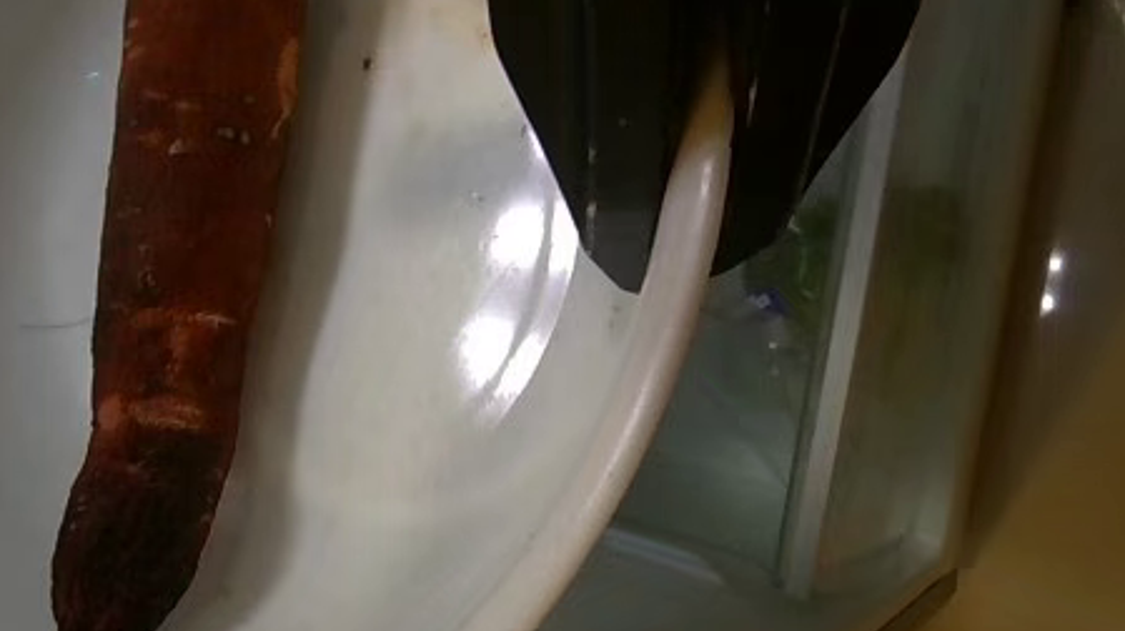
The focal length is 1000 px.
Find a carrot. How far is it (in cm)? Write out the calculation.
Position in the image: (214, 18)
Opposite edges: (103, 243), (267, 263)
Apparent size = √((267 - 103)² + (263 - 243)²) = 165 px
Physical size ≈ 2.2 cm
Depth = focal length · physical size / apparent size = 1000 · 2.2 / 165 = 13.3 cm
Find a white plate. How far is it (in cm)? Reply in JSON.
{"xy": [459, 391], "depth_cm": 12.8}
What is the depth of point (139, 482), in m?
0.132
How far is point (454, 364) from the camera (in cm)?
12.9
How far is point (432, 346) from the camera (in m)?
0.132
